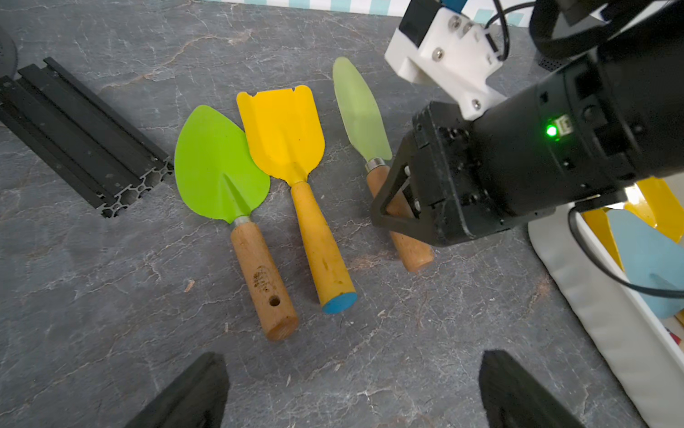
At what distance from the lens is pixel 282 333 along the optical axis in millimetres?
195

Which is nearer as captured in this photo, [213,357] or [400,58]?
[213,357]

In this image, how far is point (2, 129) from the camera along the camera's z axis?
0.825ft

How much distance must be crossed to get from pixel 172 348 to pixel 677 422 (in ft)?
1.111

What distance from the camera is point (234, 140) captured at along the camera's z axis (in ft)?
0.891

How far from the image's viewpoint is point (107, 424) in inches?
7.26

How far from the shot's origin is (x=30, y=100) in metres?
0.245

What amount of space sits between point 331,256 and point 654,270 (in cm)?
29.4

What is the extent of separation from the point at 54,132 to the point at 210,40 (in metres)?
0.176

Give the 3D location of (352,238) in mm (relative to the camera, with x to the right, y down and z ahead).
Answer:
(9, 18, 261)

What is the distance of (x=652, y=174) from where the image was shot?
0.110 m

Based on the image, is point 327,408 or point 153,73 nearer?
point 327,408

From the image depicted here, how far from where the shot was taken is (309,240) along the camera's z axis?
0.230 meters

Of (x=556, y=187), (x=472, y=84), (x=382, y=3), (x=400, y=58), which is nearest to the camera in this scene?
(x=556, y=187)

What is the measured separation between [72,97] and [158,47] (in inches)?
4.14

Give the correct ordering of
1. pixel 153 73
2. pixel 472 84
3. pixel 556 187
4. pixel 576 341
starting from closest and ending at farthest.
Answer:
pixel 556 187, pixel 472 84, pixel 576 341, pixel 153 73

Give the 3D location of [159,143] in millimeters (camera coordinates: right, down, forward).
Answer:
(-160, -59, 270)

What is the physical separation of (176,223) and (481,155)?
0.222 m

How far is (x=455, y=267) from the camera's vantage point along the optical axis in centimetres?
26.5

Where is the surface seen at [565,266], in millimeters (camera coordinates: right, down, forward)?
(186, 40, 252)

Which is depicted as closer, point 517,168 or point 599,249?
point 517,168

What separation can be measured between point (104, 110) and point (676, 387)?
0.455 metres

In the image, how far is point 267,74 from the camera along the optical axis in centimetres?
33.0
